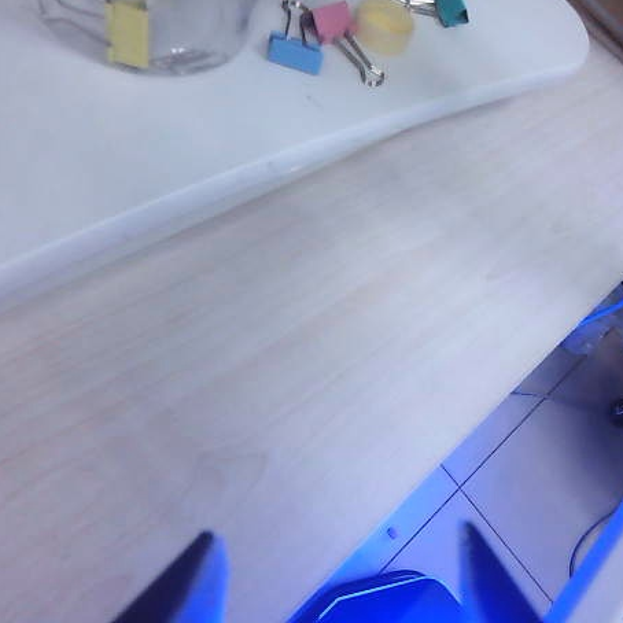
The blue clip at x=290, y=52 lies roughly 264 millimeters from the fingertips.
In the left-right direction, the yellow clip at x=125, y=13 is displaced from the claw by 107 millimeters left.
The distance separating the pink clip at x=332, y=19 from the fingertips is 295 millimeters.
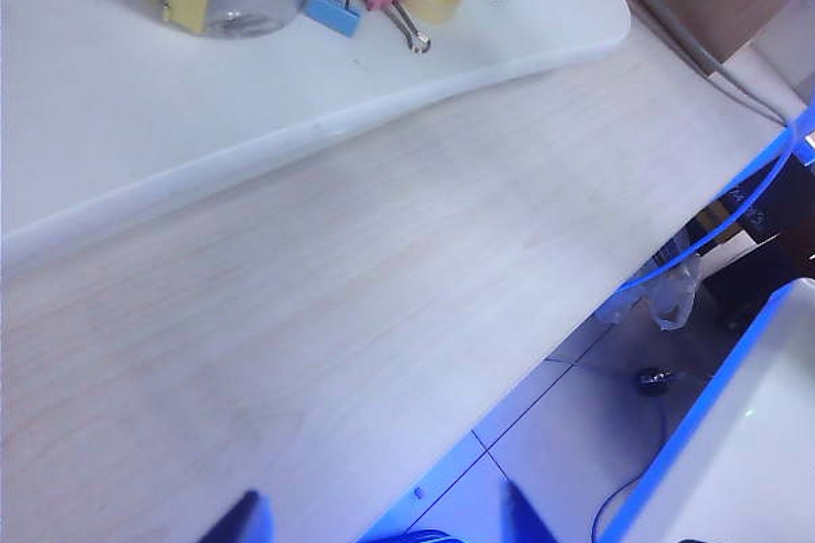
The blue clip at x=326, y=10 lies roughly 266 millimeters from the fingertips.
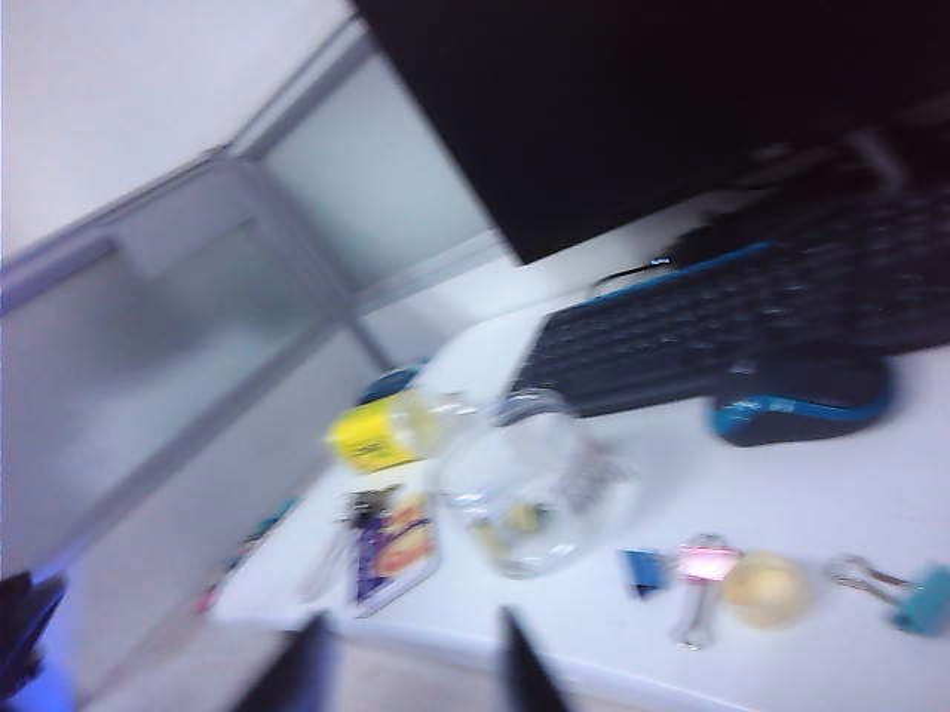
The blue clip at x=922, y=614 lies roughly 219 millimeters from the fingertips.
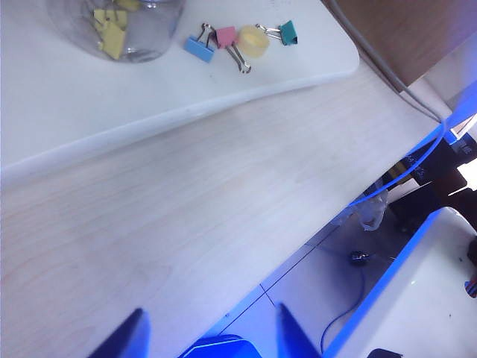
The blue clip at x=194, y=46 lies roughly 264 millimeters from the fingertips.
